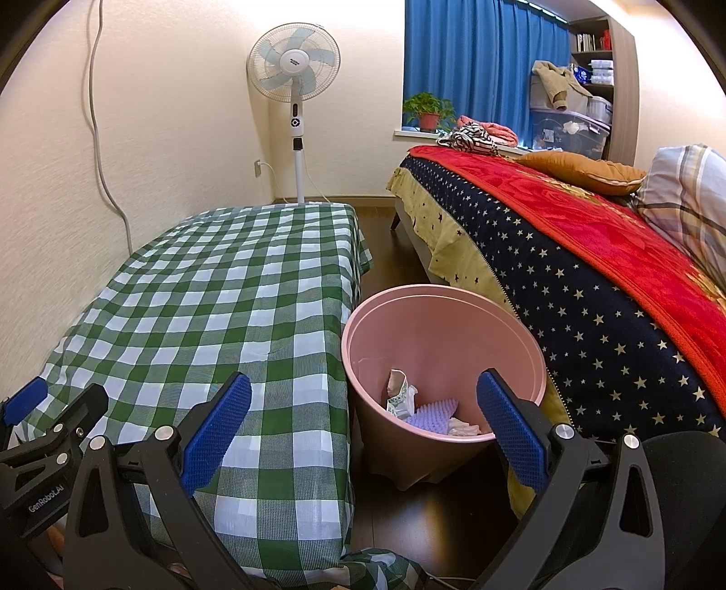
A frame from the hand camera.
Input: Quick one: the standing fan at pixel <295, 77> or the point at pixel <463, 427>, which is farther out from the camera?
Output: The standing fan.
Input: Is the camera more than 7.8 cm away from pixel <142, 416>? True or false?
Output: True.
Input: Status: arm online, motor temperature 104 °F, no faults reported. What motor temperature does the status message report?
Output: 104 °F
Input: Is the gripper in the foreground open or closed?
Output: Open
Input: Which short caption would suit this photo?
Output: A robot gripper reaches into a bedroom with colourful bedding and checkered fabric.
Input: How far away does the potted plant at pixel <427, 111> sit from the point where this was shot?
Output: 151.8 cm.
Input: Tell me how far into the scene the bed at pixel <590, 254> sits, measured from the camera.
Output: 23.1 cm.
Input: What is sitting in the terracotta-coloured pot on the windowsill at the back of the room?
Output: A green leafy plant
